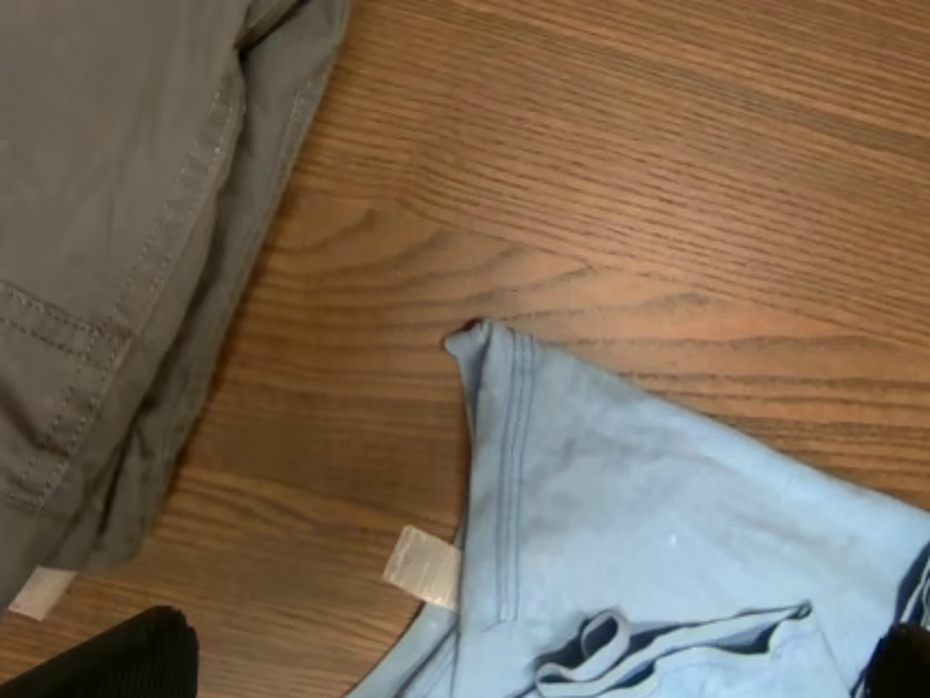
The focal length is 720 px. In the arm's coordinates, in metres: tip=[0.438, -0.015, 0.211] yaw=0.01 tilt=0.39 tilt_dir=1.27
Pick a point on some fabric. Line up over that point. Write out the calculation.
Fabric: pixel (69, 132)
Spot straight below the gripper: (472, 435)
Gap right in the image: about -0.116 m
Gap up in the image: about 0.097 m
Image right, in the arm's axes = (cos(yaw), sin(yaw)) = (cos(0.01), sin(0.01)) = (1.000, 0.010)
Image up, in the arm's axes = (-sin(yaw), cos(yaw)) = (-0.010, 1.000)
Move = gap right * image right + gap up * image up = -0.116 * (1.000, 0.010) + 0.097 * (-0.010, 1.000) = (-0.117, 0.096) m
New position = tip + move = (0.438, -0.015) + (-0.117, 0.096) = (0.321, 0.081) m
Length of the move = sqrt((-0.117)^2 + 0.096^2) = 0.151 m
Lined up before the move (within 0.02 m)? 0.151 >= 0.02, so no
